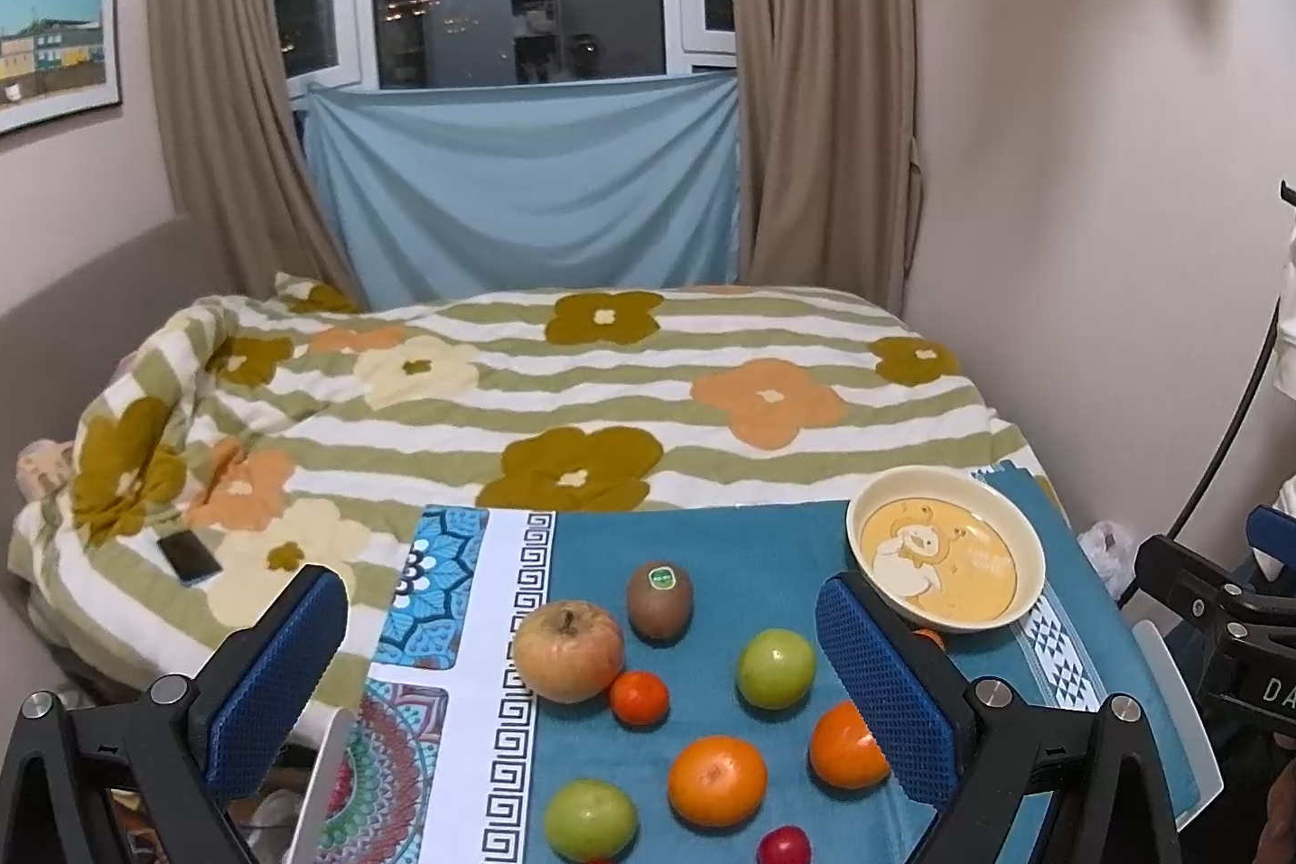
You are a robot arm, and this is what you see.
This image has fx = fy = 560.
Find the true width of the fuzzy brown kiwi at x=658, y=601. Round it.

The fuzzy brown kiwi at x=658, y=601: about 5 cm.

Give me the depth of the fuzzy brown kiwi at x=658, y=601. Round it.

The camera is 38 cm from the fuzzy brown kiwi at x=658, y=601.

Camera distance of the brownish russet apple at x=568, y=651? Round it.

32 cm from the camera.

